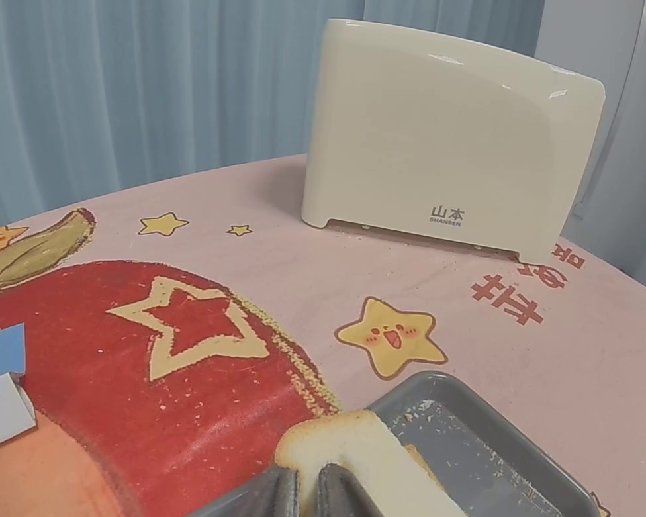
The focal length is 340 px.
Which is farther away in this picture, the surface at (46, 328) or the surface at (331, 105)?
The surface at (331, 105)

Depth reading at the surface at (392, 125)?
0.237 m

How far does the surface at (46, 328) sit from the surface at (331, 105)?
0.233 m

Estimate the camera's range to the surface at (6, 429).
0.098 m

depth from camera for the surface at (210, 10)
0.709 m

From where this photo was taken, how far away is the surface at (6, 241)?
0.229 m

